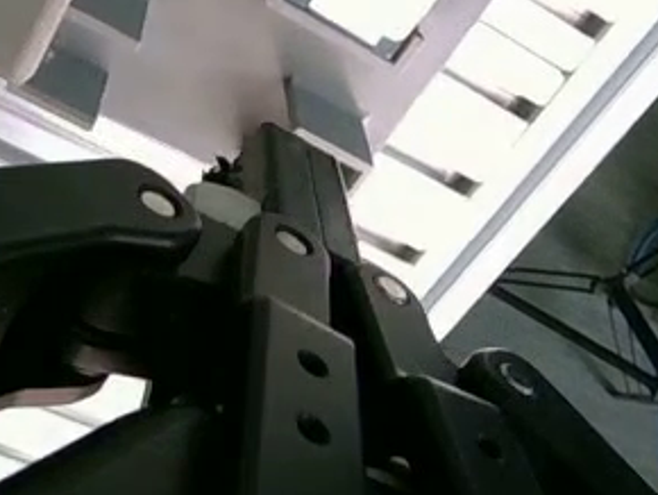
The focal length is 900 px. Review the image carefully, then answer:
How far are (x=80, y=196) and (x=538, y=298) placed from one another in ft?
4.375

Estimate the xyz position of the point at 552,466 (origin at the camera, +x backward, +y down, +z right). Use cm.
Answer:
(-10.9, 2.6, 2.6)

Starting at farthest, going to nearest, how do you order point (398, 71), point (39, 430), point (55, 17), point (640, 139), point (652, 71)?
point (640, 139)
point (39, 430)
point (652, 71)
point (398, 71)
point (55, 17)

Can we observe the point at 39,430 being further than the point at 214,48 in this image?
Yes

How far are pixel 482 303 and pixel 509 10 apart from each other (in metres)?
1.181

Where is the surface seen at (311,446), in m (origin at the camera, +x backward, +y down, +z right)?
(-0.081, 0.018, -0.002)

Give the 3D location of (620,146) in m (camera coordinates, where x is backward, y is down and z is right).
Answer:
(-1.361, -0.147, 0.419)

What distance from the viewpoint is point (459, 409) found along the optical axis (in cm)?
9.9

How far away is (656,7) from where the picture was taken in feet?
1.147

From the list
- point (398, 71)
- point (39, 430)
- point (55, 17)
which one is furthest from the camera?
point (39, 430)

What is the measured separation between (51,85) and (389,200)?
15.1cm

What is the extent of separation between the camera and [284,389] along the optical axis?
87 mm

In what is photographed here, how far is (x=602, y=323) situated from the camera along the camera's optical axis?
55.53 inches

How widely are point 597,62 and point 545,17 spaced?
0.030 metres

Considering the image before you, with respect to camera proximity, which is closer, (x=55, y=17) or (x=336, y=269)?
(x=336, y=269)

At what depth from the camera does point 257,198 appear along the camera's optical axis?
140 mm

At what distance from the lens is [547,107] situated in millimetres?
370

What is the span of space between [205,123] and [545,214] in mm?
151

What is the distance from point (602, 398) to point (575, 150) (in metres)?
1.333

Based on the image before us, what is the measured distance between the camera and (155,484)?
0.076 m

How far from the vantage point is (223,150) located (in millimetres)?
357

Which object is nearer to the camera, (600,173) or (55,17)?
(55,17)

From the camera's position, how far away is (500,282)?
51.92 inches
